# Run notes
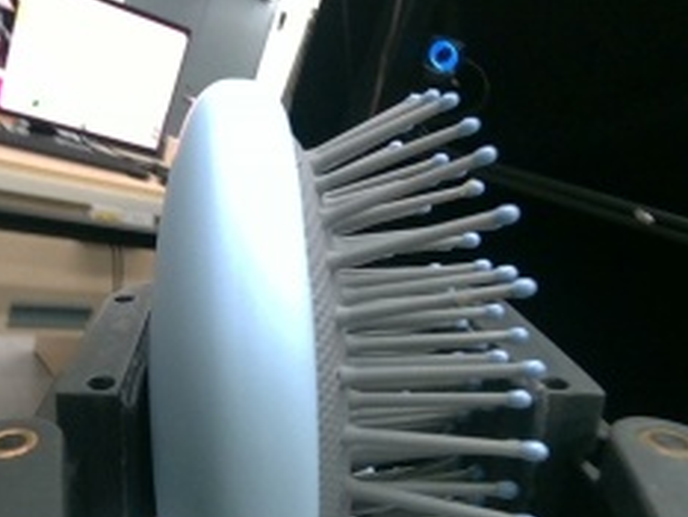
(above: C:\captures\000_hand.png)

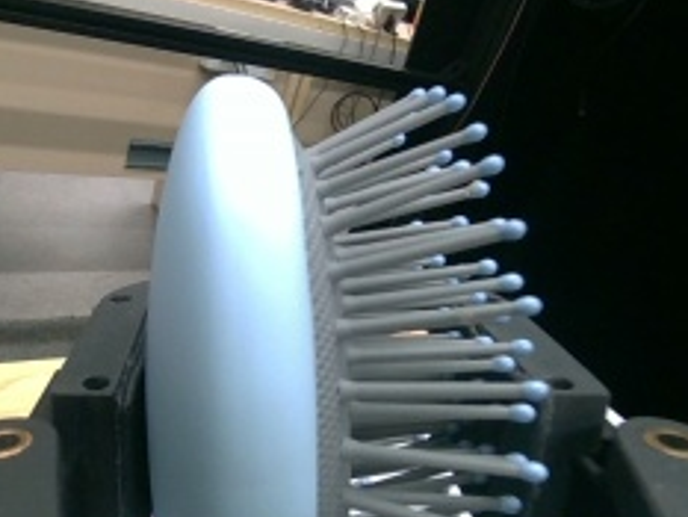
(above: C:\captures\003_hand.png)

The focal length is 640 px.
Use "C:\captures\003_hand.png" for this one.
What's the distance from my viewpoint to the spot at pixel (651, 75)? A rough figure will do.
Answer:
approximately 51 in
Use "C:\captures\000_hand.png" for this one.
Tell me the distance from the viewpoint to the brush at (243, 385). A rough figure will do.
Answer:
approximately 3 in
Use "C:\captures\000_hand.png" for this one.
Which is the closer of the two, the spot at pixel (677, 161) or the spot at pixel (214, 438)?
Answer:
the spot at pixel (214, 438)
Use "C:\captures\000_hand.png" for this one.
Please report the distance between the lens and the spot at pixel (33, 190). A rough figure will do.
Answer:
approximately 51 in
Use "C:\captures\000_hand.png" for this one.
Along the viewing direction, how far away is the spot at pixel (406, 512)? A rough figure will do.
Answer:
approximately 3 in
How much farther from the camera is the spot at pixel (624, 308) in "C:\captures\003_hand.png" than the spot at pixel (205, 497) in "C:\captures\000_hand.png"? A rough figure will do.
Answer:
50 in
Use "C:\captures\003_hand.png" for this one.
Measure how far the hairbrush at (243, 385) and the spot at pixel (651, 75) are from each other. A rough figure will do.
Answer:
approximately 55 in
